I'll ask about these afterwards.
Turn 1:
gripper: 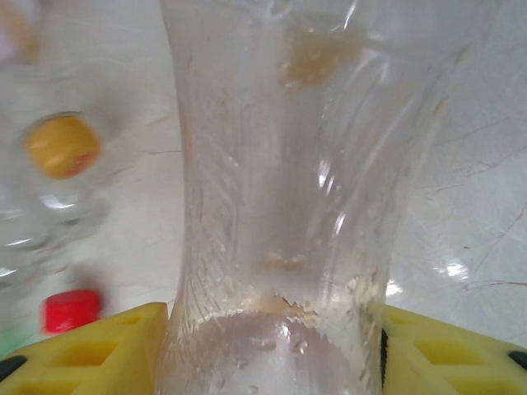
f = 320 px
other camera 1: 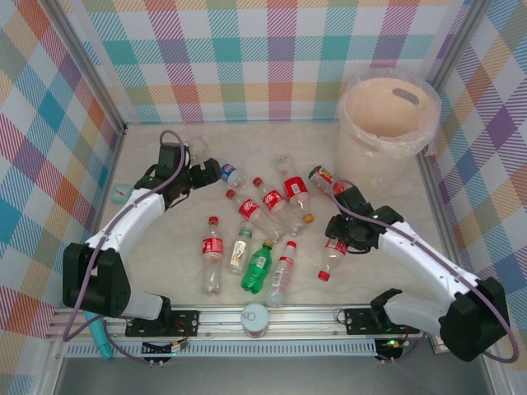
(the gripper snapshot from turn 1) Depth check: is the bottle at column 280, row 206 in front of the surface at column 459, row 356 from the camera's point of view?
No

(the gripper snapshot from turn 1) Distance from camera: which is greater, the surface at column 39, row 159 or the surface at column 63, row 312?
The surface at column 63, row 312

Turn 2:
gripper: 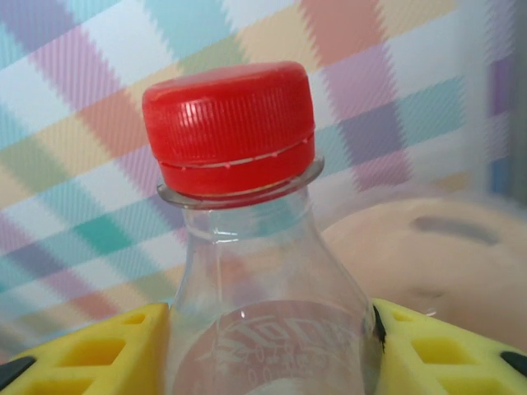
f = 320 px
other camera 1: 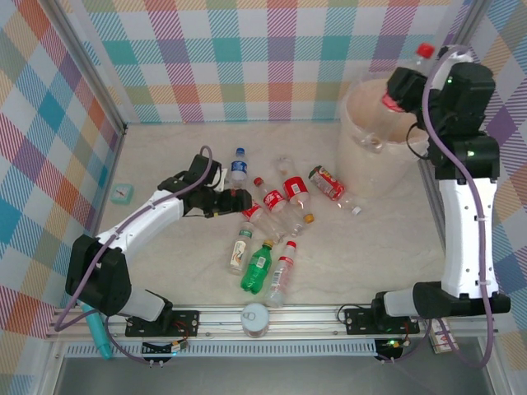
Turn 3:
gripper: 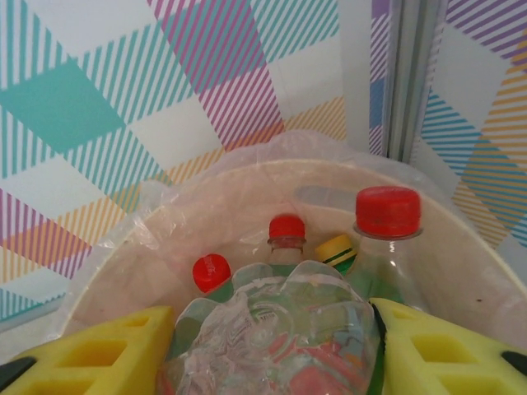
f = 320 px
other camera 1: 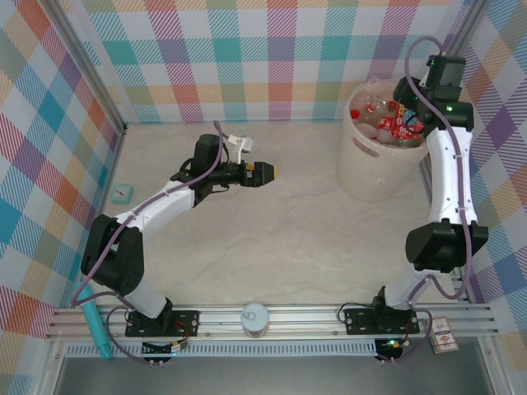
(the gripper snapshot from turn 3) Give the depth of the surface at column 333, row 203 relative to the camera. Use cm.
About 25.0 cm

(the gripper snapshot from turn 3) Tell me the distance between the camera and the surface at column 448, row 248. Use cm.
About 18.1 cm

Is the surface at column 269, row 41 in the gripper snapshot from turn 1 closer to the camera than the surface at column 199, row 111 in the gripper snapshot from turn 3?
Yes

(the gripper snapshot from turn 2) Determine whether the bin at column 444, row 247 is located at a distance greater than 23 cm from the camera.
Yes

